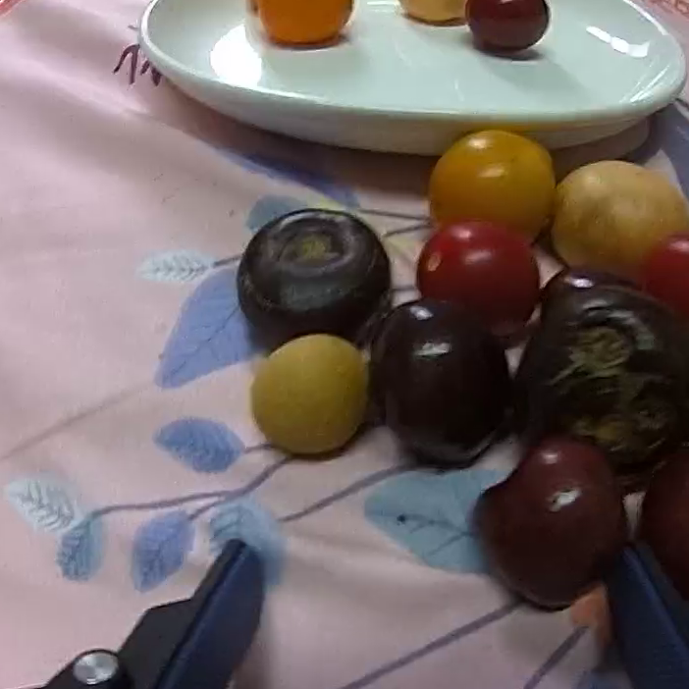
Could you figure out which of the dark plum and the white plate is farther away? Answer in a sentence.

Of the dark plum and the white plate, the one sitting further away is the white plate.

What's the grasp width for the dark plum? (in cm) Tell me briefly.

The dark plum is roughly 3.0 centimetres across.

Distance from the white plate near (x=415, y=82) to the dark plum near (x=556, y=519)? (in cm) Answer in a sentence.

The distance separating the dark plum and the white plate is roughly 20.5 centimetres.

